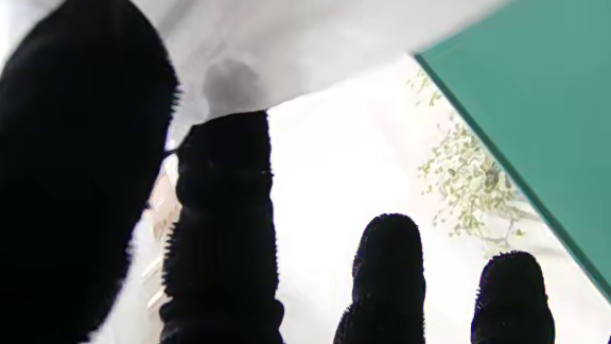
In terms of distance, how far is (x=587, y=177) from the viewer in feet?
0.803

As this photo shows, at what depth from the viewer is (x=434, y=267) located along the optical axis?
0.711m

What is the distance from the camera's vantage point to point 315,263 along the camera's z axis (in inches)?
32.50

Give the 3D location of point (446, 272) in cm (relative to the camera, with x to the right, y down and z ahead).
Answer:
(17.2, 12.1, 70.1)

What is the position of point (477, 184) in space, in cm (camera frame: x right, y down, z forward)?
(21.5, 1.5, 71.2)

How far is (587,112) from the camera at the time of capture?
25.8 centimetres

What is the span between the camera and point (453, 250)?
27.74 inches

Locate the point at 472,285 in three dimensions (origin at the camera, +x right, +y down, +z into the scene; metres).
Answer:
(0.196, 0.132, 0.674)

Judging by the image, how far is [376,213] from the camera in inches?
31.30

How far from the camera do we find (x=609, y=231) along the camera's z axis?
9.08 inches

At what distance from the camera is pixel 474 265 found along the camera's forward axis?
2.232ft

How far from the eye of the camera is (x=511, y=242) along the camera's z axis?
66.0 cm
